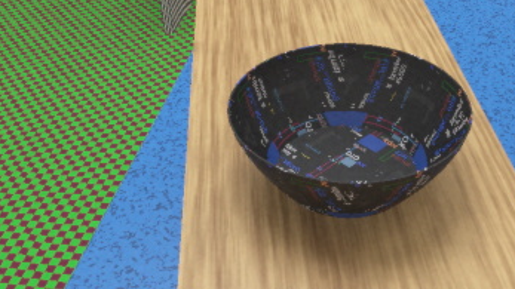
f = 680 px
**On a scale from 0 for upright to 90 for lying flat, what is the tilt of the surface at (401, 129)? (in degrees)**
Around 35°.

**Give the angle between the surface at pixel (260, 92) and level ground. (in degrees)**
Around 65°.

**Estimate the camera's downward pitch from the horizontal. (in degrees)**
Around 38°.

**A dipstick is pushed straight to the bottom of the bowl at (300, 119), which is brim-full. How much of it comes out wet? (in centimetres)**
Around 6 cm.

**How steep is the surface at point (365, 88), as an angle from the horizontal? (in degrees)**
Around 60°.

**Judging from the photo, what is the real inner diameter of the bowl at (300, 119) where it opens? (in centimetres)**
Around 16 cm.

